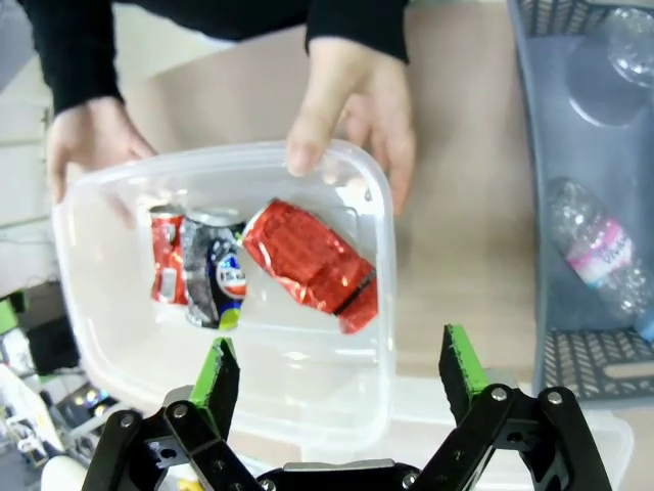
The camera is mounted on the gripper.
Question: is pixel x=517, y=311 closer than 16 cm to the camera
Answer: No

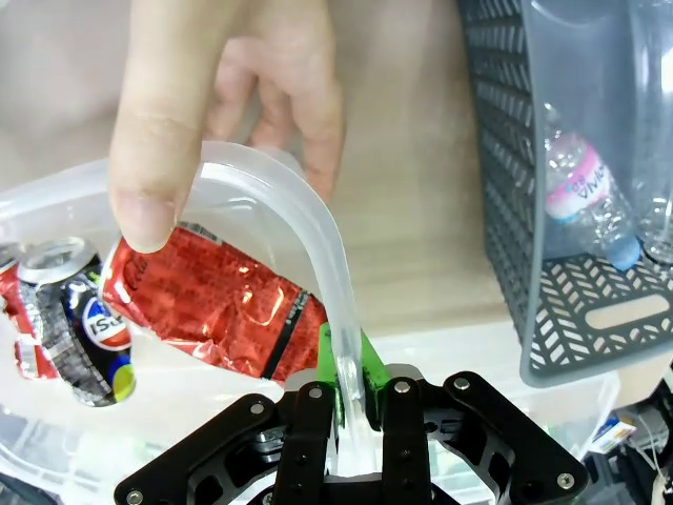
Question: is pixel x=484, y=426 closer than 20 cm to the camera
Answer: Yes

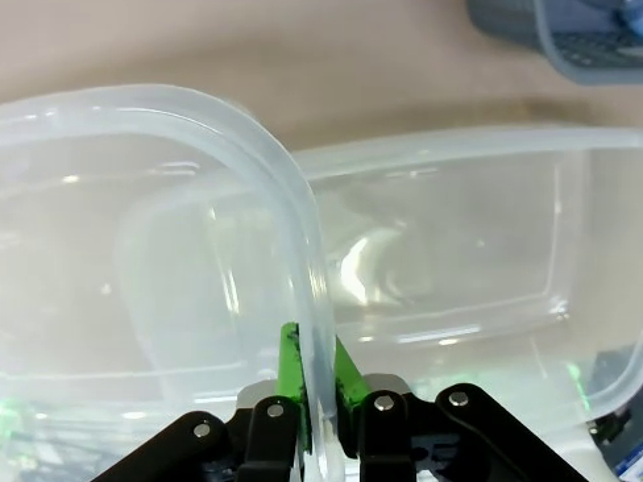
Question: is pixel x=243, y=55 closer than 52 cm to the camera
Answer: Yes

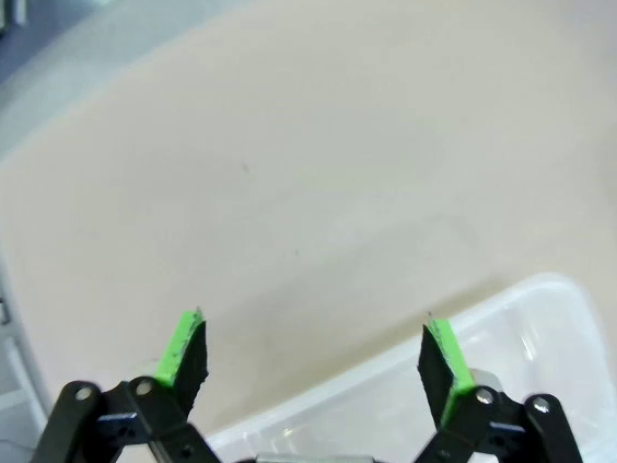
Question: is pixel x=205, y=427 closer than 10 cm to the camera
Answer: No

